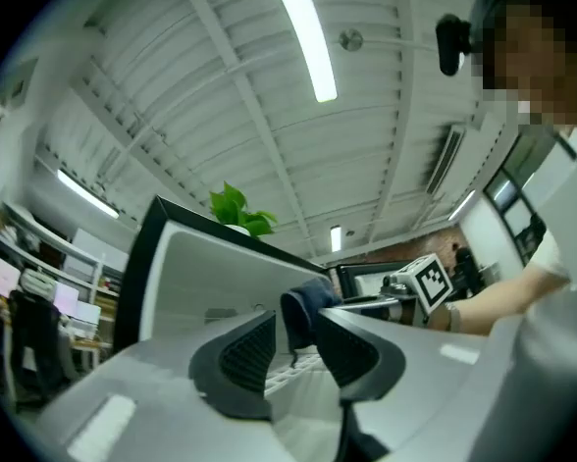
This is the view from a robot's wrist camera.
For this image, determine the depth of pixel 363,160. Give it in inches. 79.2 inches
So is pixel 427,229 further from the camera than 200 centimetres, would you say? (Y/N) Y
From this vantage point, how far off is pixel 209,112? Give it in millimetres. 1264 millimetres
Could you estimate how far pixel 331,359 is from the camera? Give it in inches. 3.3 inches
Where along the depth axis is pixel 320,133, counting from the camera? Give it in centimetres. 164.9 centimetres
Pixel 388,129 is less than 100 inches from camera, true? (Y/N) Y
